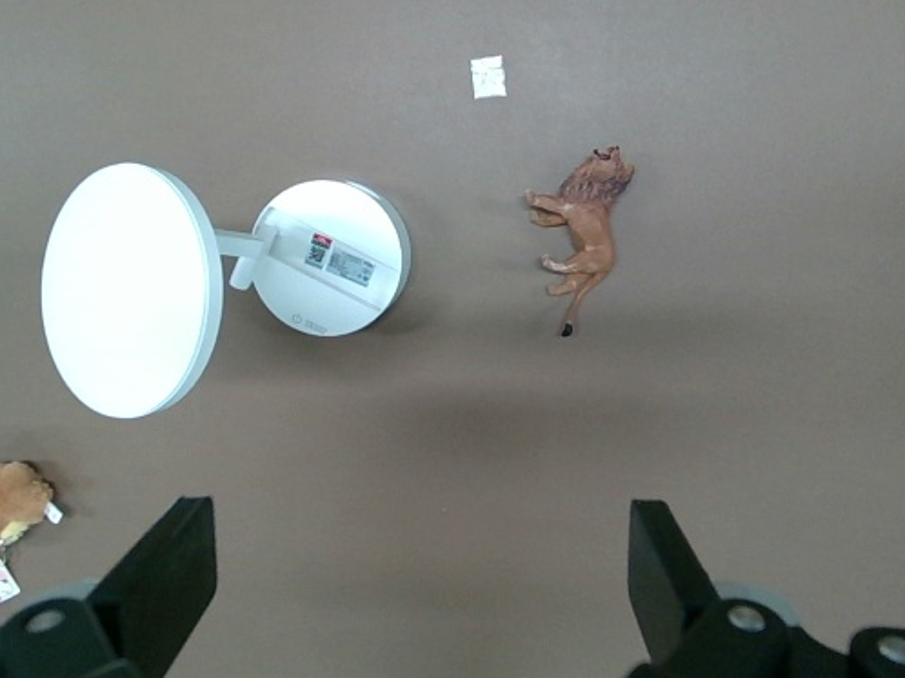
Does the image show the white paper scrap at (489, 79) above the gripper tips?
Yes.
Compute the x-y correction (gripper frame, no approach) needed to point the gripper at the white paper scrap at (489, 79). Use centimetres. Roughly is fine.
Right: 3 centimetres, up: 16 centimetres.
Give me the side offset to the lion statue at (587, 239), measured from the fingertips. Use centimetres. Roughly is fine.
Right: 10 centimetres.
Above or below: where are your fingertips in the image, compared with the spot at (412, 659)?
Above.
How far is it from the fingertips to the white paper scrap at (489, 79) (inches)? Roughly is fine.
~16 inches.
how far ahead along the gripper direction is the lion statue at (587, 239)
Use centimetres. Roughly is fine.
~36 centimetres.
